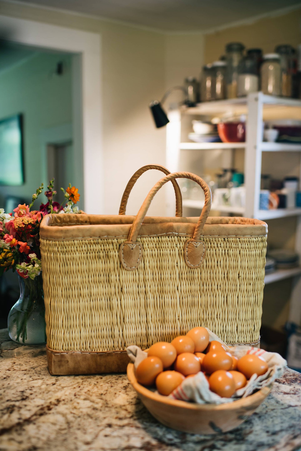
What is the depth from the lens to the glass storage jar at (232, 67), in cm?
227.5
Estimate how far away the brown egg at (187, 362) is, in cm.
64.0
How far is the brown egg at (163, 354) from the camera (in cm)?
65.1
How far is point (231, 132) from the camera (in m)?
2.22
